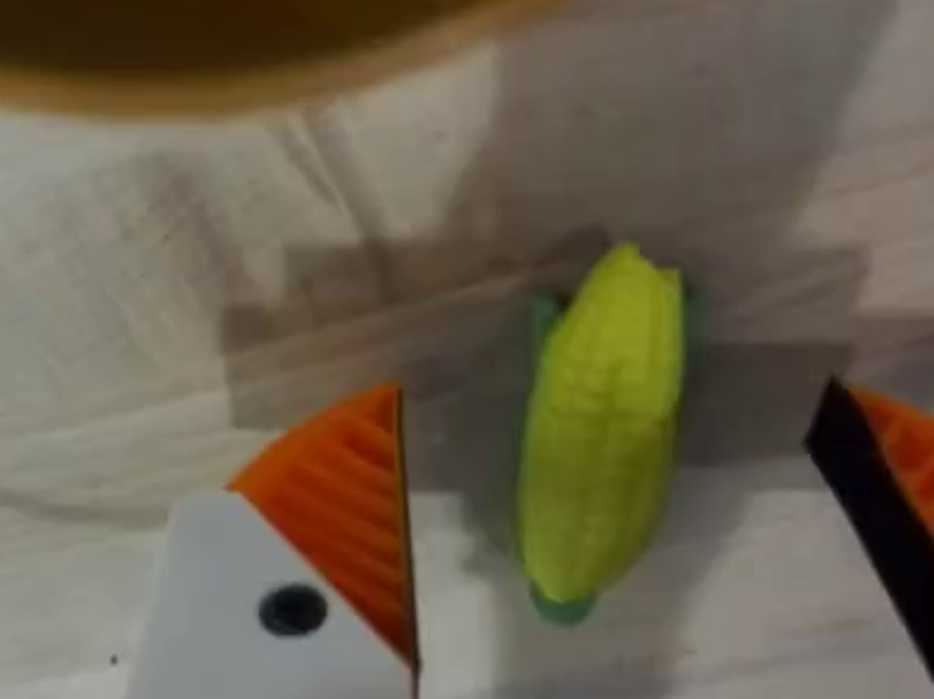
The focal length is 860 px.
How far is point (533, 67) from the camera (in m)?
0.168
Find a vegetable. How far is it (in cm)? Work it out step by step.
Location: (602, 429)
Edge pixels: (524, 425), (675, 443)
Span in the image = √((675 - 524)² + (443 - 425)²) = 152 px
Real span ≈ 3.0 cm
Depth = focal length · real span / span in the image = 860 · 3.0 / 152 = 17.0 cm
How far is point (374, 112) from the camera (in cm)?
17.1
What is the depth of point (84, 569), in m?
0.225
